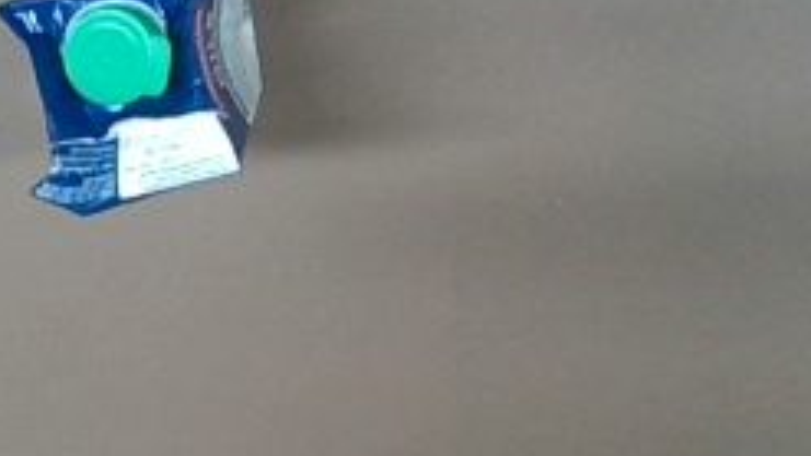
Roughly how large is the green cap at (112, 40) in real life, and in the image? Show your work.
True size ~ 3.2 cm
Edges: (99, 0), (132, 100)
Apparent size = sqrt((132 - 99)**2 + (100 - 0)**2) = 105 px
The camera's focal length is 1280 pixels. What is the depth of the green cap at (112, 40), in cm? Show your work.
Depth = focal length * true size / apparent size = 1280 * 3.2 / 105 = 39.0 cm
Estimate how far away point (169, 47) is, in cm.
39.3
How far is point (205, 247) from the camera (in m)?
0.612
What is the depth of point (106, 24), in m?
0.392
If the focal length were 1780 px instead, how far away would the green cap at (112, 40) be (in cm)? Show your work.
Depth = focal length * true size / apparent size = 1780 * 3.2 / 105 = 54.2 cm
